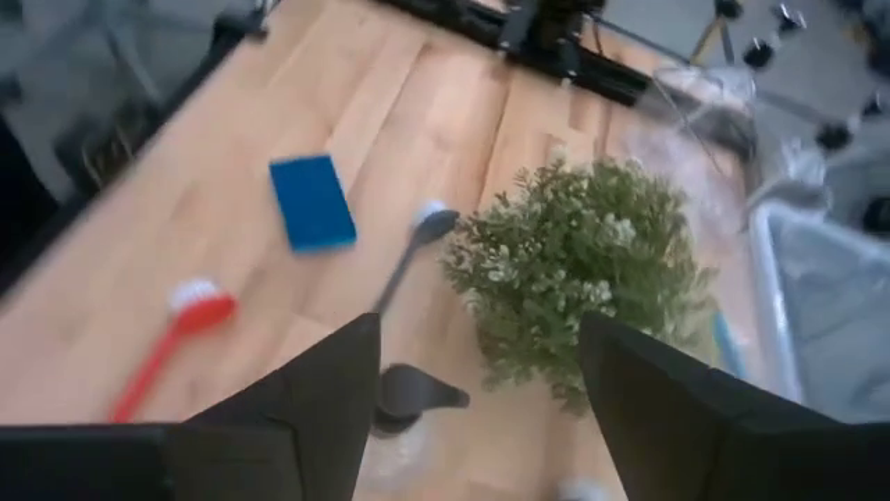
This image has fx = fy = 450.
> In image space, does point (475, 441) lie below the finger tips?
Yes.
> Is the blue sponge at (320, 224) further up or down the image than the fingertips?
In the image, the blue sponge at (320, 224) appears further up.
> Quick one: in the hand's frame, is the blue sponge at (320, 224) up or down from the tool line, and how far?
Move 71 millimeters down.
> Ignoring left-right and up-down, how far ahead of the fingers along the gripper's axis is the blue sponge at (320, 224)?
Roughly 319 millimeters.
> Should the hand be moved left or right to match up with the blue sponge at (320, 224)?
My answer: left.
